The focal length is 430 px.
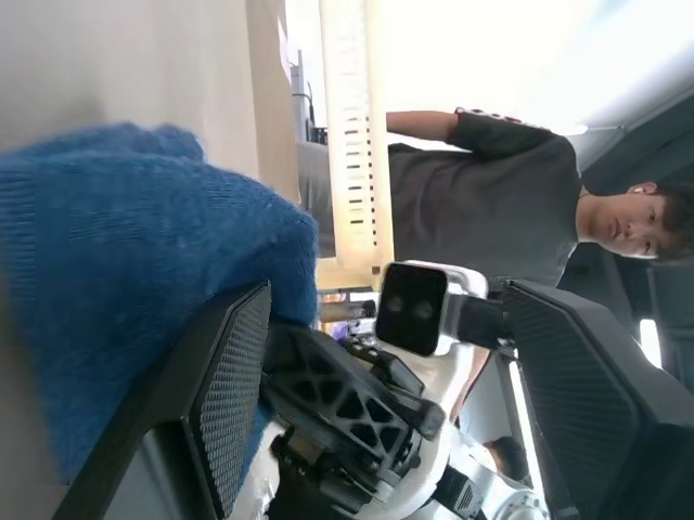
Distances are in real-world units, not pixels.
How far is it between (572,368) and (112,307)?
8.3 centimetres

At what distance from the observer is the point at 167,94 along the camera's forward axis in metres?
0.153

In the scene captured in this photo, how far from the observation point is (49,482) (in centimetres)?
7.5

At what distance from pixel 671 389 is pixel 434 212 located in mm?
904

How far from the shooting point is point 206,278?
92mm

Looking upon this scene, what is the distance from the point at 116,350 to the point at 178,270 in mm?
19

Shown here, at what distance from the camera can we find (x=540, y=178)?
96.4 cm

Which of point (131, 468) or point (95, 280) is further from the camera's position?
point (95, 280)

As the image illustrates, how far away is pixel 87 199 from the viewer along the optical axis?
7.2cm

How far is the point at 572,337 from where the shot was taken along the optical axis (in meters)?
0.073

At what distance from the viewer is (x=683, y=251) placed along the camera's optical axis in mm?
919

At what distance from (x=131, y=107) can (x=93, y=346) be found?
77mm

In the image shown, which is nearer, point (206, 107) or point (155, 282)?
point (155, 282)

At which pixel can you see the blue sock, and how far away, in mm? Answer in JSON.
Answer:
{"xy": [119, 271], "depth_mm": 78}

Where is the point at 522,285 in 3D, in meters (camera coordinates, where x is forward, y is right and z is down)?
(0.099, 0.041, 0.005)

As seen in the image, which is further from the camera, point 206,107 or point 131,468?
point 206,107

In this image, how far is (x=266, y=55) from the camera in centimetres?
37.9

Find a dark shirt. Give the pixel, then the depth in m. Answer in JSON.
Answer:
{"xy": [487, 195], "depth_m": 0.952}

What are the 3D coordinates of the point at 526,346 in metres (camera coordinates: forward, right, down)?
(0.093, 0.039, 0.018)
